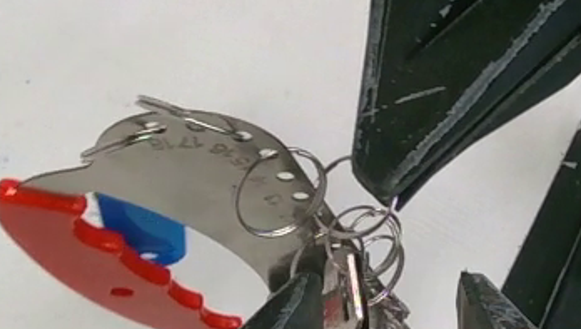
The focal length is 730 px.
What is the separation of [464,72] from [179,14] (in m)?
0.404

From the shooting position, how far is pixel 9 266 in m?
0.421

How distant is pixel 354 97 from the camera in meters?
0.526

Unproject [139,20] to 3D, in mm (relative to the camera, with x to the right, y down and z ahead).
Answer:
(-104, -101, 539)

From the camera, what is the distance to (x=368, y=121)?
0.178m

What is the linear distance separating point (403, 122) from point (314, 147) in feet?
1.059

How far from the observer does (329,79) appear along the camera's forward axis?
533mm

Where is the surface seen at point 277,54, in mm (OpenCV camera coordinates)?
(-7, -80, 541)

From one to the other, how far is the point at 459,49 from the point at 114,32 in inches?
15.51

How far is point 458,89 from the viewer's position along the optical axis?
17.2 cm

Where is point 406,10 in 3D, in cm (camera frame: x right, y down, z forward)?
(3.0, -3.9, 18.5)

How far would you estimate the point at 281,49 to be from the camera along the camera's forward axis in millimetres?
544

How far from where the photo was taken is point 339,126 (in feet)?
1.671

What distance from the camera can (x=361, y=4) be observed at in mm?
583

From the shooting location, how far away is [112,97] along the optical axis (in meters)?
0.497

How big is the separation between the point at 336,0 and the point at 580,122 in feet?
0.708
